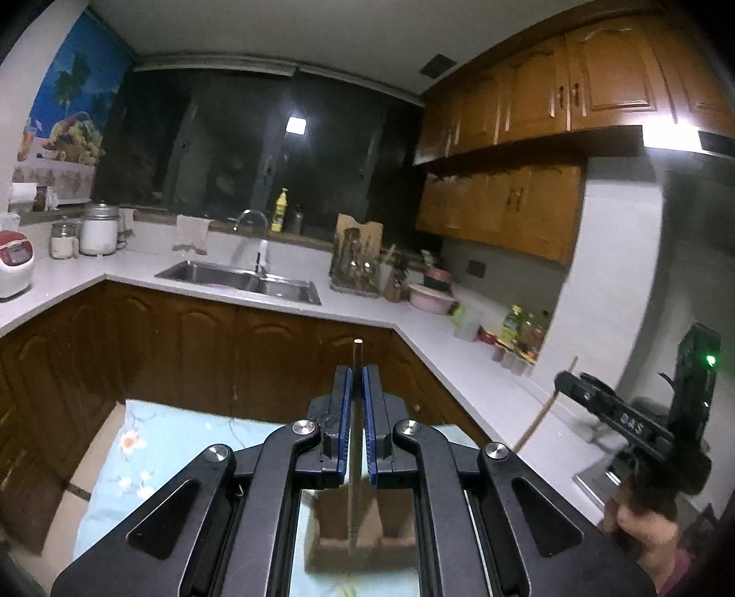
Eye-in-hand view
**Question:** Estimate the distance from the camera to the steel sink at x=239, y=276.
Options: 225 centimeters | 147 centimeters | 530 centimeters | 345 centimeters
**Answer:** 147 centimeters

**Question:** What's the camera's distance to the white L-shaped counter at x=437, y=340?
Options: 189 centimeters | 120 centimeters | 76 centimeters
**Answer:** 120 centimeters

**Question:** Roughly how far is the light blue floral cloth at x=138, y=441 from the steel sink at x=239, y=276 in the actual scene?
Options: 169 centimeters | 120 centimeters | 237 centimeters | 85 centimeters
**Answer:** 120 centimeters

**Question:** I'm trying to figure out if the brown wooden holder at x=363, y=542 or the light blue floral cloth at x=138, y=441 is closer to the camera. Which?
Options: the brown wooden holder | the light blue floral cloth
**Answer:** the brown wooden holder

